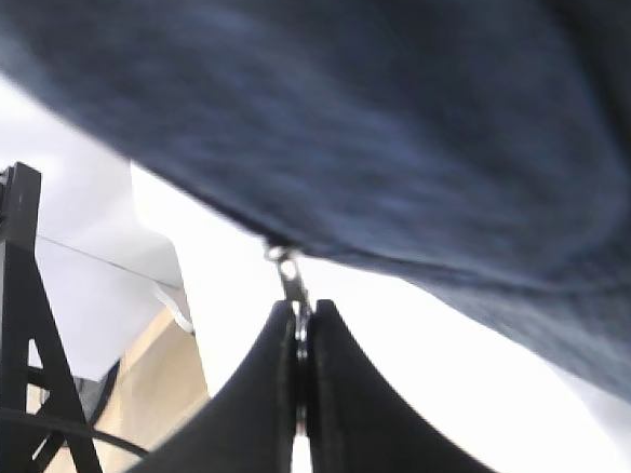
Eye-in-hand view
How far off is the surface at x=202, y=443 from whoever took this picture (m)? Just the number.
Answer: 0.07
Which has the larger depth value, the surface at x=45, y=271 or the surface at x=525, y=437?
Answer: surface at x=45, y=271
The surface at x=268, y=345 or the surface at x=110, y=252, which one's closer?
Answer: surface at x=268, y=345
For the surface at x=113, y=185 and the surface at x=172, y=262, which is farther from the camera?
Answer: surface at x=172, y=262
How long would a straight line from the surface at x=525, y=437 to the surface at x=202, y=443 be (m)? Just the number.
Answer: 0.11
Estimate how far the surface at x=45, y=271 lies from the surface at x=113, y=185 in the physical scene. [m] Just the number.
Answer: 0.31
